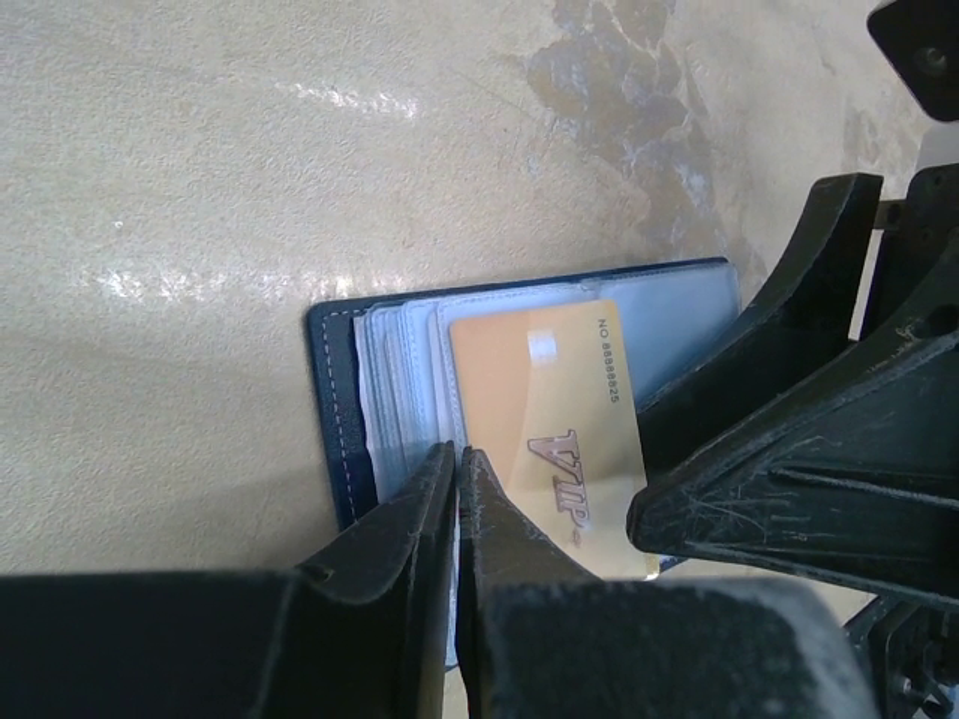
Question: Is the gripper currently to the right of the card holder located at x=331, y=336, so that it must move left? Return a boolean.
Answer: true

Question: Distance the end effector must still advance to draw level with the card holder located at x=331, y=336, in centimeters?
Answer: 1.8 cm

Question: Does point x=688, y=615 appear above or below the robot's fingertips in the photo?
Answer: below

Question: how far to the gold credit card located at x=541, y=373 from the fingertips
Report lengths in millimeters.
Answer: 34 mm

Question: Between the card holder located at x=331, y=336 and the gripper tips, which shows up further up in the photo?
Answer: the card holder located at x=331, y=336

